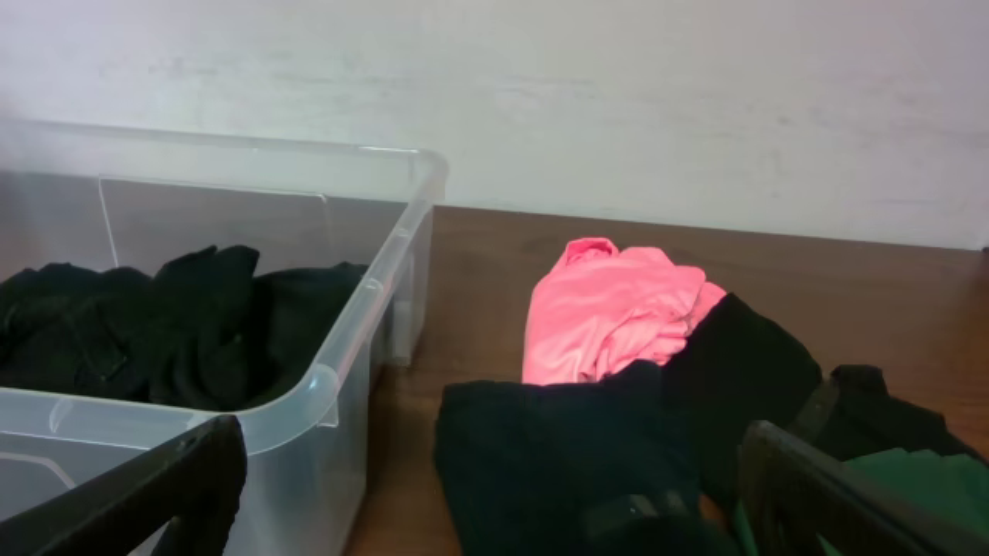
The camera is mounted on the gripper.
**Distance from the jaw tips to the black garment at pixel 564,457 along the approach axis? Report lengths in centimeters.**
11.7

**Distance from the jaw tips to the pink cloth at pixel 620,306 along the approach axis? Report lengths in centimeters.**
23.7

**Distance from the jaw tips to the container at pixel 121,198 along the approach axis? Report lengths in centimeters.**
31.8

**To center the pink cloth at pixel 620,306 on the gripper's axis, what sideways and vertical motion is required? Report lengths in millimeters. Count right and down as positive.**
[89, 93]

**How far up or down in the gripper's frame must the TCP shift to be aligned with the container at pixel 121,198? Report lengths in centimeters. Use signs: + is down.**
3.9

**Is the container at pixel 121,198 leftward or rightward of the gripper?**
left

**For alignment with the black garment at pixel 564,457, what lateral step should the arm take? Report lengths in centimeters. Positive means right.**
3.6

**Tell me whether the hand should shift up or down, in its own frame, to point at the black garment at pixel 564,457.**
down

